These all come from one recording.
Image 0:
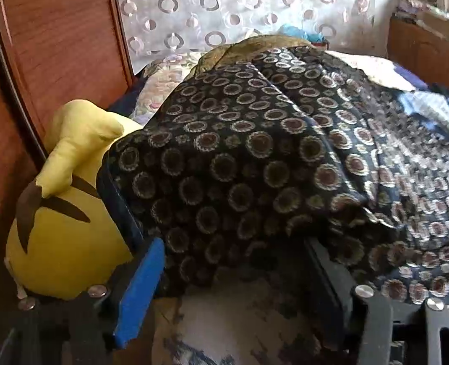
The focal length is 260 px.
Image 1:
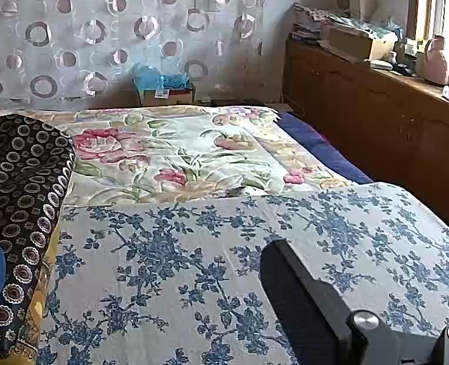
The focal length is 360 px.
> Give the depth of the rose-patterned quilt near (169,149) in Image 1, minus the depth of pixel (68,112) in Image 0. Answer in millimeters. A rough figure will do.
788
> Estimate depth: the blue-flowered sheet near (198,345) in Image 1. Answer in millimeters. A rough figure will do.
259
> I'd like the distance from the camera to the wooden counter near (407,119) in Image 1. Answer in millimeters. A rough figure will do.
1441
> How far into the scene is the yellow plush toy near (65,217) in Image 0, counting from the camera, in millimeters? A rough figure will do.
282
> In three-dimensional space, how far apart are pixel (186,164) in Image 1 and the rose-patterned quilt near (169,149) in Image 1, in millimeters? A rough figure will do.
118
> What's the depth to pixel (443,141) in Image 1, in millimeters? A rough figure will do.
1283
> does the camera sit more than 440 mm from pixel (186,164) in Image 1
yep
